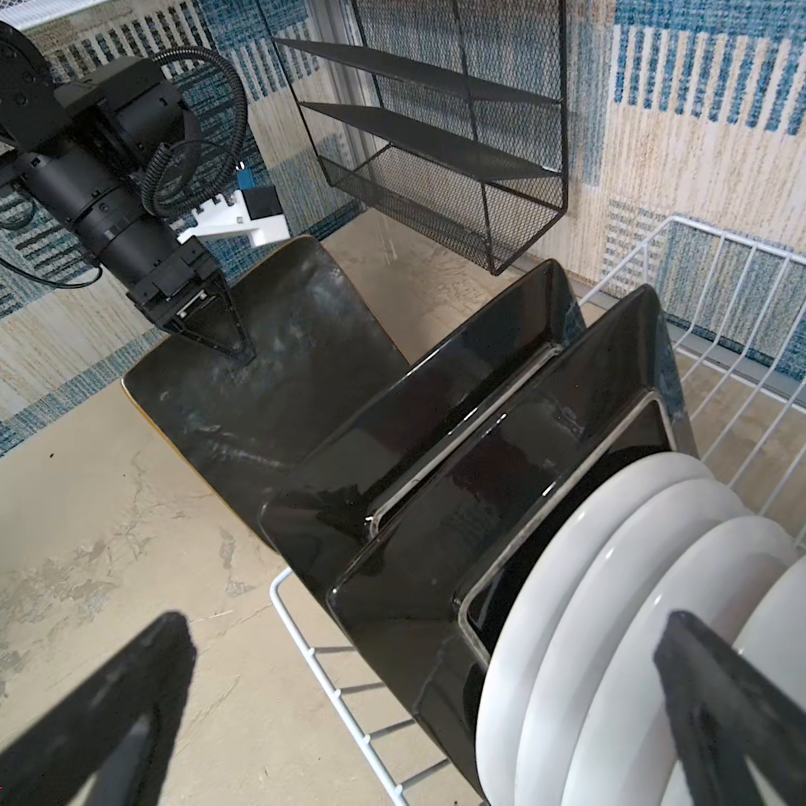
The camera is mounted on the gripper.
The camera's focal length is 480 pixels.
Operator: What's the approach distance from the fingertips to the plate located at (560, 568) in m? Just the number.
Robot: 0.086
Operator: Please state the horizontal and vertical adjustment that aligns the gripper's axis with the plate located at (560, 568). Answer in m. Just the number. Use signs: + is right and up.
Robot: (0.059, -0.075)
